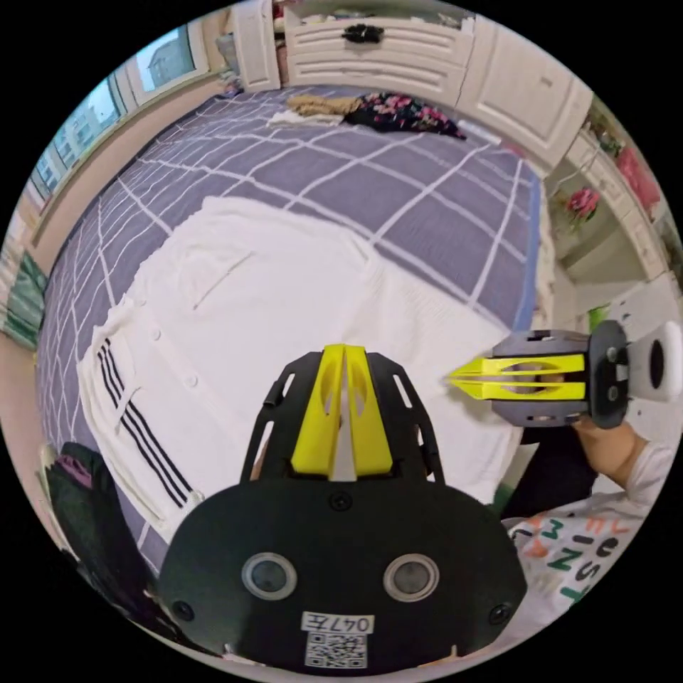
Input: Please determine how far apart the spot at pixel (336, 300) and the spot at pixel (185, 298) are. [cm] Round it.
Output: 21 centimetres
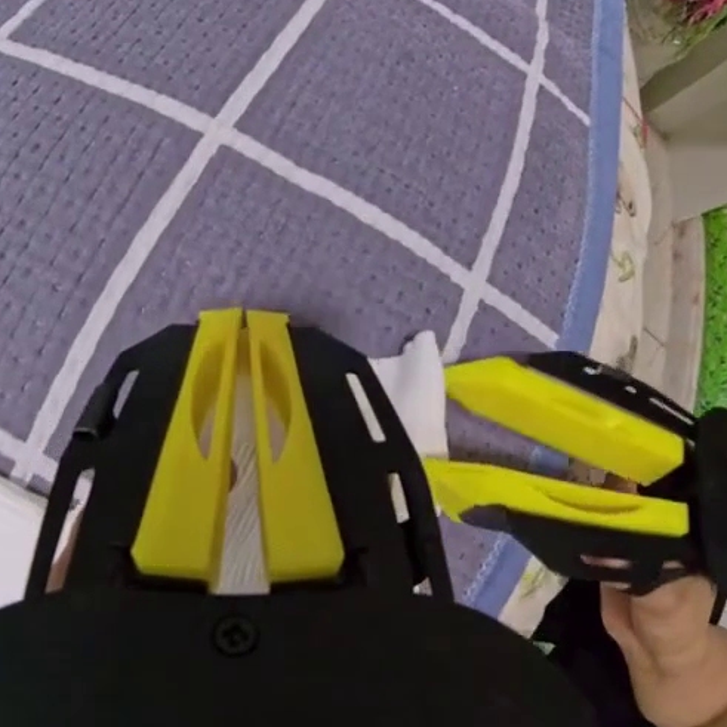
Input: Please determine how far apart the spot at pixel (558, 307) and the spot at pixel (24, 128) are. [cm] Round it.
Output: 32 centimetres
